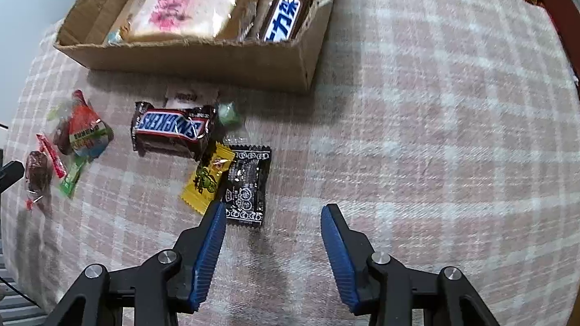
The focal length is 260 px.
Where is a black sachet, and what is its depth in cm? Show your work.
Pixel: (247, 191)
Endpoints: (238, 224), (247, 145)
Span in pixels = √((247 - 238)² + (224 - 145)²) = 80 px
True span ≈ 5.1 cm
Depth = focal length · true span / span in pixels = 260 · 5.1 / 80 = 16.6 cm
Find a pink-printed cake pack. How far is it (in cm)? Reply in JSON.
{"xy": [191, 1], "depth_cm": 16.3}
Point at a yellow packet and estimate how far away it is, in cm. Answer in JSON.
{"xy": [207, 183], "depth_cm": 15.9}
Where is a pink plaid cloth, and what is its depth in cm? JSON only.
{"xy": [434, 115], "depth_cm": 14.9}
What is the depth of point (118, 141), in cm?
19.5
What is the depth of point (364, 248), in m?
0.08
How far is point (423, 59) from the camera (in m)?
0.16
